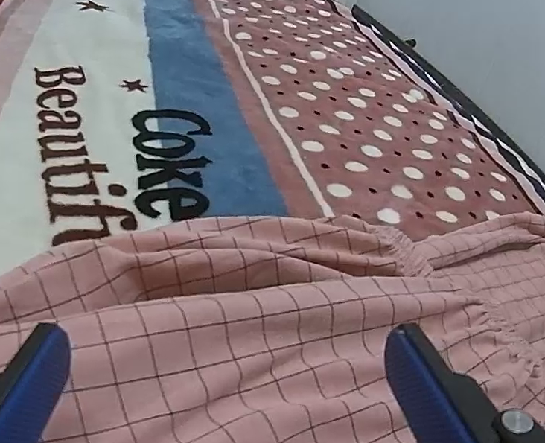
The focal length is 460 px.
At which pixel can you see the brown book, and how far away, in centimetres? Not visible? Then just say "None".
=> None
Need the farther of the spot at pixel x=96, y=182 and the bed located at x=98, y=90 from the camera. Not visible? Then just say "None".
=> The bed located at x=98, y=90.
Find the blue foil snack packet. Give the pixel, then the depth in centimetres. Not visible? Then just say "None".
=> None
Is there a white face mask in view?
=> No.
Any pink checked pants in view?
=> Yes.
